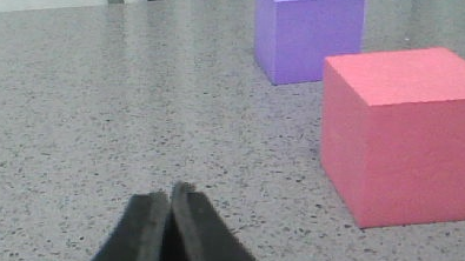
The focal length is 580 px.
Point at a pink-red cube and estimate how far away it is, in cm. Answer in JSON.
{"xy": [418, 124], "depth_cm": 23.2}
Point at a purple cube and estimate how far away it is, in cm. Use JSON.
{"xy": [309, 18], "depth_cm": 38.5}
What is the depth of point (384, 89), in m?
0.24
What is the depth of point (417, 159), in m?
0.24
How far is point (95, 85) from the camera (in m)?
0.42
